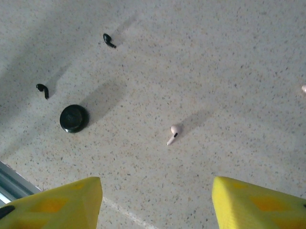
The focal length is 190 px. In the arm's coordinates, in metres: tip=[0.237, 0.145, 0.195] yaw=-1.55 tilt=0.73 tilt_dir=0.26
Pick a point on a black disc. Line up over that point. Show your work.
Black disc: at (74, 119)
Going straight down, the gripper lands at: (183, 170)
Offset right in the picture ≈ -0.173 m
Offset up in the picture ≈ 0.083 m
Picture right, in the arm's axes = (cos(yaw), sin(yaw)) = (cos(-1.55), sin(-1.55)) = (0.021, -1.000)
Picture up, in the arm's axes = (-sin(yaw), cos(yaw)) = (1.000, 0.021)
Move = offset right * picture right + offset up * picture up = -0.173 * (0.021, -1.000) + 0.083 * (1.000, 0.021) = (0.079, 0.175) m
New position = tip + move = (0.237, 0.145) + (0.079, 0.175) = (0.316, 0.320) m
Distance to move = sqrt(0.079^2 + 0.175^2) = 0.192 m
Lined up before the move (within 0.02 m)? 0.192 >= 0.02, so no
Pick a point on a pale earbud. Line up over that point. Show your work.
Pale earbud: at (173, 134)
Going straight down, the gripper lands at: (183, 170)
Offset right in the picture ≈ -0.011 m
Offset up in the picture ≈ 0.051 m
Picture right, in the arm's axes = (cos(yaw), sin(yaw)) = (cos(-1.55), sin(-1.55)) = (0.021, -1.000)
Picture up, in the arm's axes = (-sin(yaw), cos(yaw)) = (1.000, 0.021)
Move = offset right * picture right + offset up * picture up = -0.011 * (0.021, -1.000) + 0.051 * (1.000, 0.021) = (0.051, 0.012) m
New position = tip + move = (0.237, 0.145) + (0.051, 0.012) = (0.288, 0.157) m
Distance to move = sqrt(0.051^2 + 0.012^2) = 0.052 m
Lined up before the move (within 0.02 m)? 0.052 >= 0.02, so no
